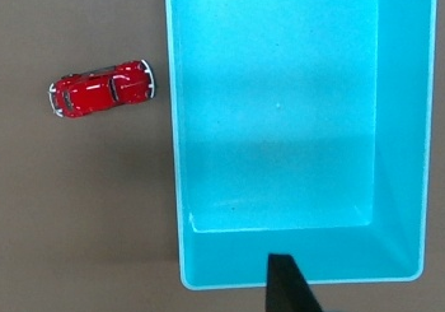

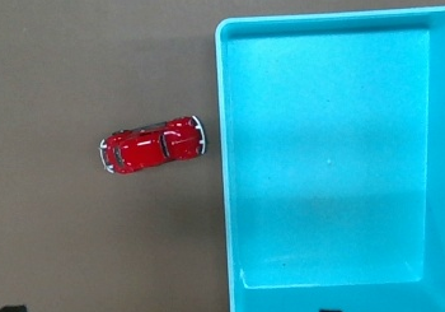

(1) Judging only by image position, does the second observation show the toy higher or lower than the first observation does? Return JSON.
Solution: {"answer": "lower"}
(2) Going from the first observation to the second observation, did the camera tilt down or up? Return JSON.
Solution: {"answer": "up"}
